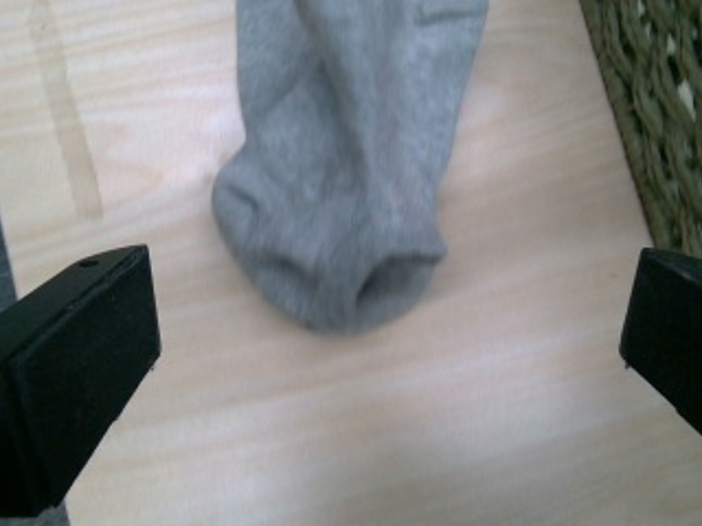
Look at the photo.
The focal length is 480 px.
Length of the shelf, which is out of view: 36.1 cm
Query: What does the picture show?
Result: A grey piece of fabric, which looks like a sock, lies on a light wooden surface between two black gripper fingers, with part of a woven item at the upper right.
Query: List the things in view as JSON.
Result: ["grey sock-like fabric", "light wooden surface", "woven item", "two black gripper fingers"]
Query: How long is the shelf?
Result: 36.1 cm
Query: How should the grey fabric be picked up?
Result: Pinch a raised fold between the fingers and lift gently.
Query: Find the distance between the grey sock near (343,165) and the camera. Measure in cm. Just the number.
Result: 16.9
